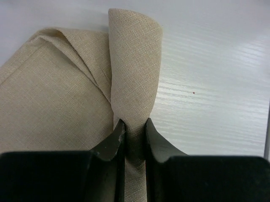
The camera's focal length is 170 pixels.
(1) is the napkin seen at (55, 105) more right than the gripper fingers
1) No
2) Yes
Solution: 1)
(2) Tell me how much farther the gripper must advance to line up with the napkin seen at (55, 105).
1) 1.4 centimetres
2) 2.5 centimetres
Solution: 1)
